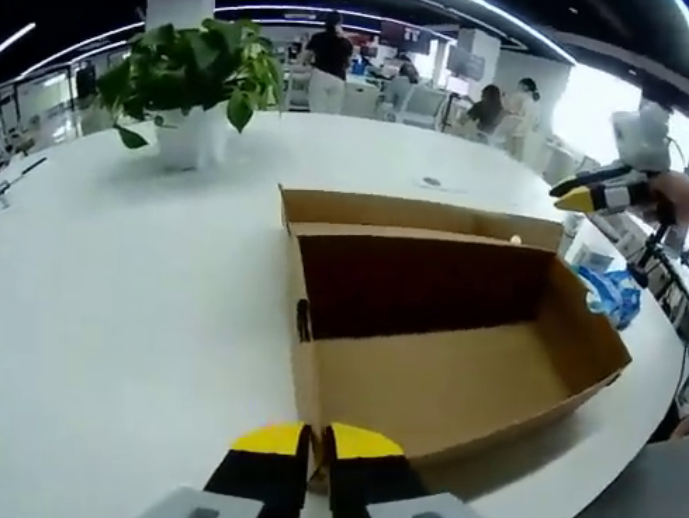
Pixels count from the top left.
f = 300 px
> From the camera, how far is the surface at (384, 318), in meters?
roughly 0.266 meters
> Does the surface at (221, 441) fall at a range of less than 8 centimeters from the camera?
no
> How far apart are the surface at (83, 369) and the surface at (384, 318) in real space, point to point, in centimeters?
roughly 28.4 centimeters
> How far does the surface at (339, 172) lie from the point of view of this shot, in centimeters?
roughly 55.2 centimeters
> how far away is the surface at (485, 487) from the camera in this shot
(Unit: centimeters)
roughly 15.6 centimeters
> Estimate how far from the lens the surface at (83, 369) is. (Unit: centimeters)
roughly 17.1 centimeters
